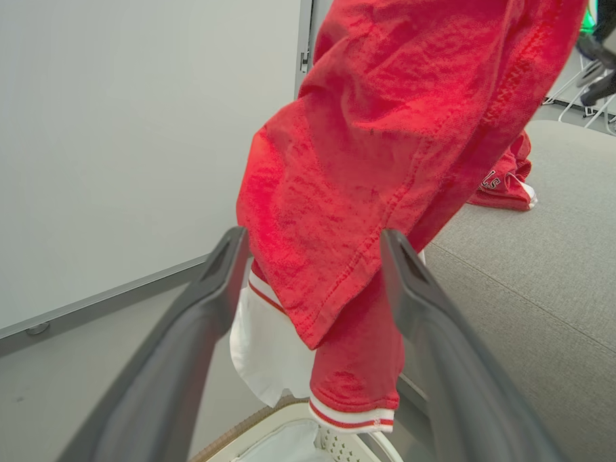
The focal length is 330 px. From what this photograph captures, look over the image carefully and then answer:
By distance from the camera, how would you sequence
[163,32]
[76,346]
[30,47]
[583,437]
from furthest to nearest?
1. [76,346]
2. [163,32]
3. [30,47]
4. [583,437]

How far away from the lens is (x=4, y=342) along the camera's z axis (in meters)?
0.592

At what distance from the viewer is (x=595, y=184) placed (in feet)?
1.882

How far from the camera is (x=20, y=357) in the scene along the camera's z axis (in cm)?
57.2

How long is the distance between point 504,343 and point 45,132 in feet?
2.254

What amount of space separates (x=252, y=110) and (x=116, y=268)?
16.67 inches

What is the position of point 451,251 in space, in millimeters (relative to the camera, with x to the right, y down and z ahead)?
(191, 27, 435)

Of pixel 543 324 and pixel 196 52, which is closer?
pixel 543 324

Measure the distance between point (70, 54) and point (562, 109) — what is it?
11.208 feet

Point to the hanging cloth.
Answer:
(385, 122)

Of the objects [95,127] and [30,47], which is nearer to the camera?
[30,47]

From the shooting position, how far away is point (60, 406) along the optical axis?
20.15 inches

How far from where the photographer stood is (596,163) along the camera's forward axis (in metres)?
0.681

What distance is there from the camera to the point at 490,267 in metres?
0.407

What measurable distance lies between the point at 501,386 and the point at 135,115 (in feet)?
2.037

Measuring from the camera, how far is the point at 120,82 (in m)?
0.506

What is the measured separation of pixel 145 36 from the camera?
0.499 meters

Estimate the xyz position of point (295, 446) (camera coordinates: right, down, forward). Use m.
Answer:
(-0.018, 0.306, 0.446)
